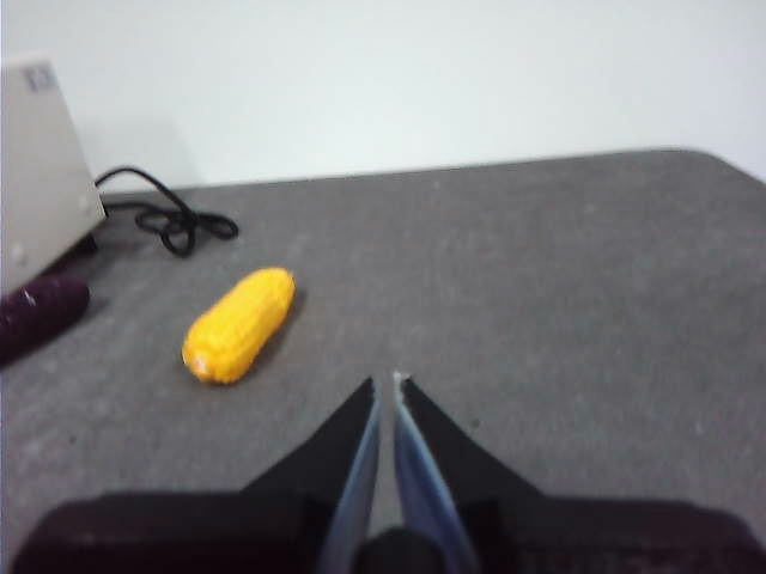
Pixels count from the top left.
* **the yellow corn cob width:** 43 mm
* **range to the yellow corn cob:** 354 mm
